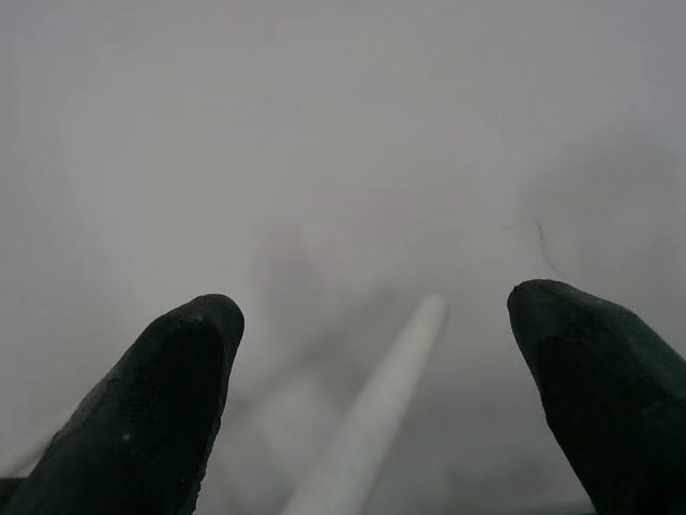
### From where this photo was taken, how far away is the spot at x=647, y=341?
66 mm

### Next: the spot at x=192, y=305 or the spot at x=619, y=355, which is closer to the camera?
The spot at x=619, y=355

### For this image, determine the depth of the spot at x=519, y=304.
96 mm

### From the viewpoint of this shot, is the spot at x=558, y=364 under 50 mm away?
Nope

